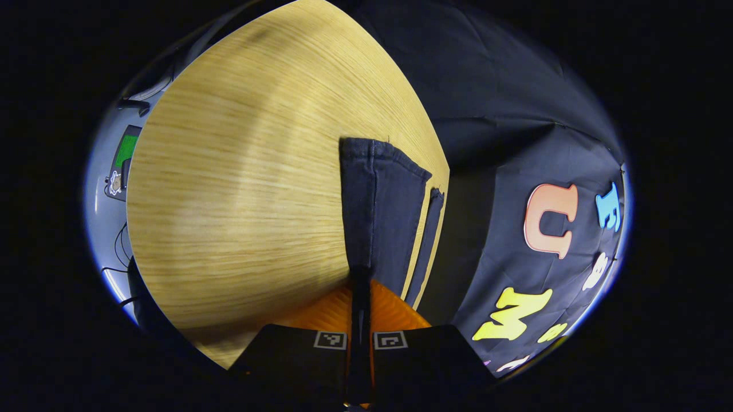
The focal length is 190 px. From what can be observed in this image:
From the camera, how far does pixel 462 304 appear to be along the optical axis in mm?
611

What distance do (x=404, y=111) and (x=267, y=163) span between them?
171 millimetres

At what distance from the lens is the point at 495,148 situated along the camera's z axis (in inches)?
23.72

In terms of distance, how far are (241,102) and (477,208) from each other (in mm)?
773

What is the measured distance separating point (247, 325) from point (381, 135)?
17.4 cm

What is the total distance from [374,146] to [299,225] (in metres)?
0.073

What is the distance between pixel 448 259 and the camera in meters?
0.685

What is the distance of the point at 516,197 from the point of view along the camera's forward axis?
21.37 inches

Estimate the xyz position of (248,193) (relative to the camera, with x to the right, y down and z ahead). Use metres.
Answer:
(-0.046, -0.007, 0.061)

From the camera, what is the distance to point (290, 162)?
0.247 feet

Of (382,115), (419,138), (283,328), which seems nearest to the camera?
(283,328)

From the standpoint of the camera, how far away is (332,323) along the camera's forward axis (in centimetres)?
8.0

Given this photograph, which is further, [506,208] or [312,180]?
[506,208]

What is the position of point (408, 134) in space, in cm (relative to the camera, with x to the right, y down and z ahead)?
(5.0, -9.9, 19.4)

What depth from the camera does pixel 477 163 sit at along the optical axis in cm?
64.6

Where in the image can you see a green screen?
[122, 155]

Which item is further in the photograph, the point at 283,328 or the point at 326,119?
the point at 326,119

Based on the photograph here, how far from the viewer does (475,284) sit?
1.954 feet
